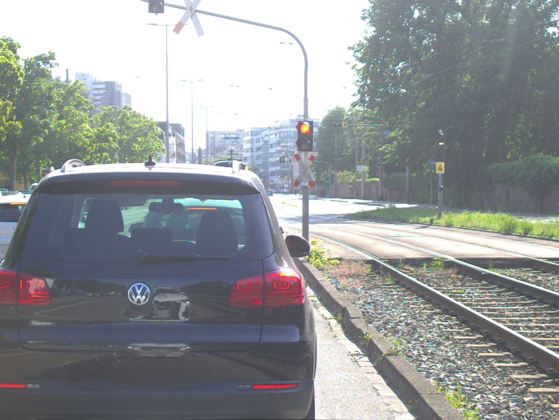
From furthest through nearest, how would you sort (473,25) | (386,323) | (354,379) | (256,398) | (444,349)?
(473,25), (386,323), (444,349), (354,379), (256,398)

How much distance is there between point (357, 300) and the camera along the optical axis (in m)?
15.2

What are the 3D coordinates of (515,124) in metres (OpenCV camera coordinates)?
(14.33, -5.18, 73.04)

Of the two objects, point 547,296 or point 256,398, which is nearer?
point 256,398

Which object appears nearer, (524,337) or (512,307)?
(524,337)

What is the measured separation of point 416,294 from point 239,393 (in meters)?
11.9

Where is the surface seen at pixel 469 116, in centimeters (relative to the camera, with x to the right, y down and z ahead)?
(1069, -521, 6768)

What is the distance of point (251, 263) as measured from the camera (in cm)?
581

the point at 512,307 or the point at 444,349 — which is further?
the point at 512,307

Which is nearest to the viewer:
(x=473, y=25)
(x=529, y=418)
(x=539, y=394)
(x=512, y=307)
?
(x=529, y=418)

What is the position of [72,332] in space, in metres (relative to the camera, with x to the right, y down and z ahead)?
(-1.00, 0.59, 5.77)

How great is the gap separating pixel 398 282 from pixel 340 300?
3919 millimetres

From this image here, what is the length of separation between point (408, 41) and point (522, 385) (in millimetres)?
62258

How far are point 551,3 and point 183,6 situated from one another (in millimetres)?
43052

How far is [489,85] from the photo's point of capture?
221ft

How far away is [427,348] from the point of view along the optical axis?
37.6 feet

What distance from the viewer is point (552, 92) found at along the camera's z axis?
6710 cm

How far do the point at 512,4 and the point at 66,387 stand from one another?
65.5 metres

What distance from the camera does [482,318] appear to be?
13375mm

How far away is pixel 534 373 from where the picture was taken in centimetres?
1018

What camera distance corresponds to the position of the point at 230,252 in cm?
594

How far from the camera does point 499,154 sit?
74.7m

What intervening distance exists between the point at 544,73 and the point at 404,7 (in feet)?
30.6
